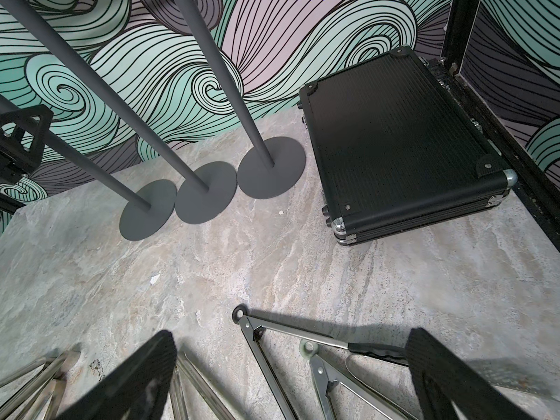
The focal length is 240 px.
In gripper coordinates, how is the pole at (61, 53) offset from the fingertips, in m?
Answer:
0.244 m to the left / 0.113 m up / 0.231 m forward
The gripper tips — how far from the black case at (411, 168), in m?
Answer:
0.283 m
